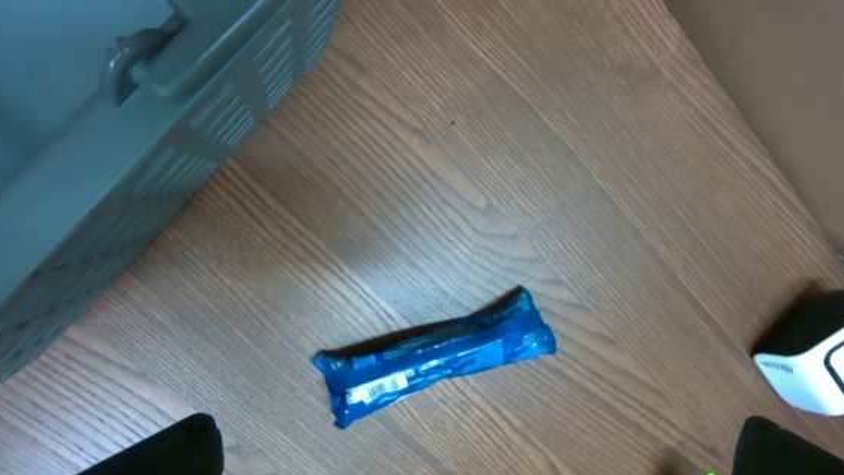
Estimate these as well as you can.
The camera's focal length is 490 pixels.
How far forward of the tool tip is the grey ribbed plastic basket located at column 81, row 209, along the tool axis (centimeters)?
Close to 7.1 centimeters.
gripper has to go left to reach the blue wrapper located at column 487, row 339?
no
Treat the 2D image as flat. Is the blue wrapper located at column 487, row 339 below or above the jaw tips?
The blue wrapper located at column 487, row 339 appears above the jaw tips in the 2D image.
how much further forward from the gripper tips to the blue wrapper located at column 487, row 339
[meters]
That'd be 0.264 meters.
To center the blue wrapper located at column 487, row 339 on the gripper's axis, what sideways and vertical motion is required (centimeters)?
Go 1.3 centimeters right and 15.4 centimeters down.
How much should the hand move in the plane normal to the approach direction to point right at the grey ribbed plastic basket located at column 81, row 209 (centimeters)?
You'd move 12.0 centimeters left and 2.4 centimeters up.
